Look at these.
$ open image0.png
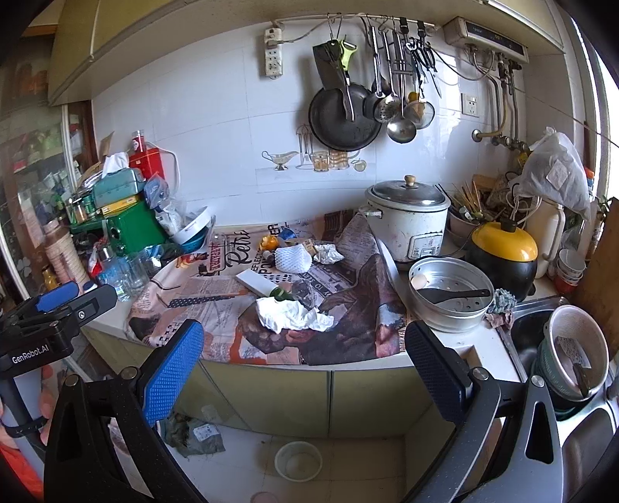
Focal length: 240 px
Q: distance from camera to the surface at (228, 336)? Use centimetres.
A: approximately 46.2 centimeters
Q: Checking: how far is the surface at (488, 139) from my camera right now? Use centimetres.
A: approximately 59.7 centimeters
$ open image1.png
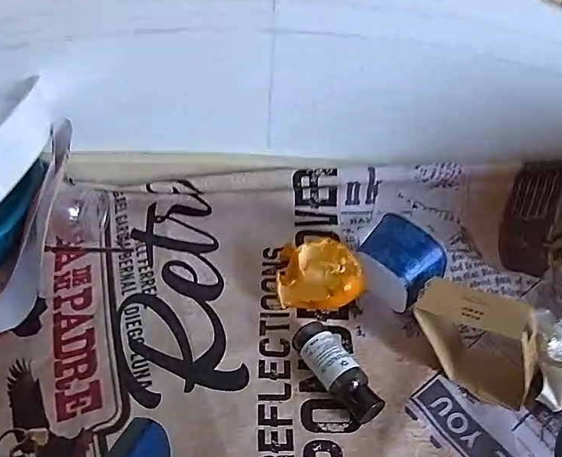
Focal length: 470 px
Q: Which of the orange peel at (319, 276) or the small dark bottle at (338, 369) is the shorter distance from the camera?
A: the small dark bottle
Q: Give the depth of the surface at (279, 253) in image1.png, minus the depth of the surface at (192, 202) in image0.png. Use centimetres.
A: -46.2 centimeters
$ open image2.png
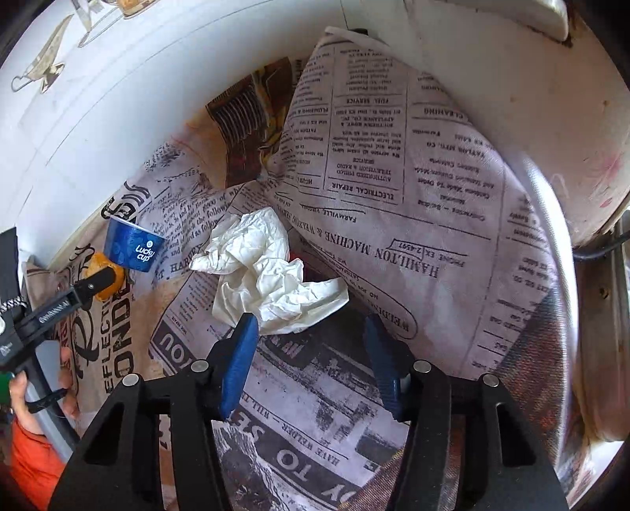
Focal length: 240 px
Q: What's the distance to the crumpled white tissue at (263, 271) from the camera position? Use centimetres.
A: approximately 12.4 centimeters
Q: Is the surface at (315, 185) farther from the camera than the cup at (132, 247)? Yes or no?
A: no
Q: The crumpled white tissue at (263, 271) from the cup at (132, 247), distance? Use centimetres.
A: approximately 14.9 centimeters
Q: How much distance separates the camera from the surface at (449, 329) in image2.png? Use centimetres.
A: approximately 8.6 centimeters
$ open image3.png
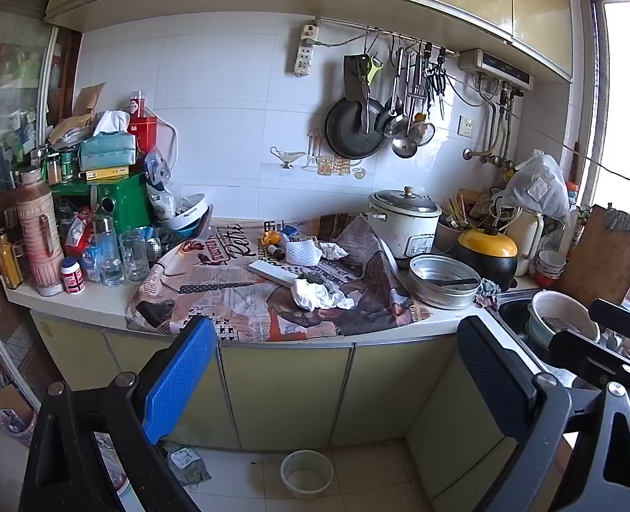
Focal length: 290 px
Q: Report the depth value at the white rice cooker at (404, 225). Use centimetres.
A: approximately 80.6 centimeters
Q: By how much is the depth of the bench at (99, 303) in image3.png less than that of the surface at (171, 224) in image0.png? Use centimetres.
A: 16.6 centimeters
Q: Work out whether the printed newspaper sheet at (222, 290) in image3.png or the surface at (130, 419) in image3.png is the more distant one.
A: the printed newspaper sheet at (222, 290) in image3.png
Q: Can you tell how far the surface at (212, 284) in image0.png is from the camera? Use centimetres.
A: approximately 62.5 centimeters
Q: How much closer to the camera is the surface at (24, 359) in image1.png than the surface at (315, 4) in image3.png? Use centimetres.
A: 31.8 centimeters
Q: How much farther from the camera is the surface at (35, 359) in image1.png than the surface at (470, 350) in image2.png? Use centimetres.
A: 22.5 centimeters
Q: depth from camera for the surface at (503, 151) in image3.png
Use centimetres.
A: approximately 99.2 centimeters
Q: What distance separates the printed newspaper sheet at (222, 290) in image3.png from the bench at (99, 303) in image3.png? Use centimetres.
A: approximately 32.5 centimeters
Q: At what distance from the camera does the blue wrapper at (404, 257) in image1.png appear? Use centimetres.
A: approximately 31.4 centimeters
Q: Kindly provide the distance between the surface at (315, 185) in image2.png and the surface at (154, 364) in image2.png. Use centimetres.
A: approximately 19.0 centimeters
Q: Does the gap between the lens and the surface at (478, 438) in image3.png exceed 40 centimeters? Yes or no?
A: yes
